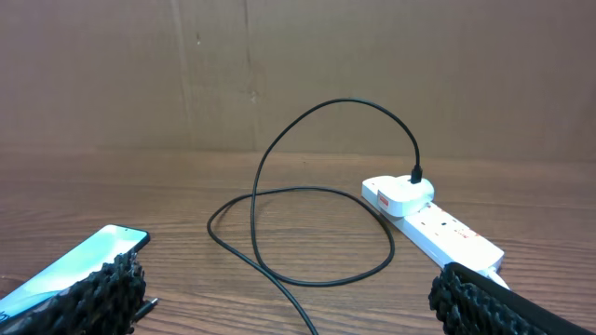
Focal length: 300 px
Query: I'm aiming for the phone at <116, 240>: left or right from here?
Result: left
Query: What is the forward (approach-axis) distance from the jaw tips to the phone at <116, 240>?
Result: about 9.3 inches
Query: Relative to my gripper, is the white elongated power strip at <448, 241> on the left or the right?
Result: right
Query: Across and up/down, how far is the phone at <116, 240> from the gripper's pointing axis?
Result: left by 9.0 inches, down by 6.9 inches
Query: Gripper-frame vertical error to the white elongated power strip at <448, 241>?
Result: down by 5.6 inches
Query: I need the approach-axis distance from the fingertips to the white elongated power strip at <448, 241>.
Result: about 7.8 inches
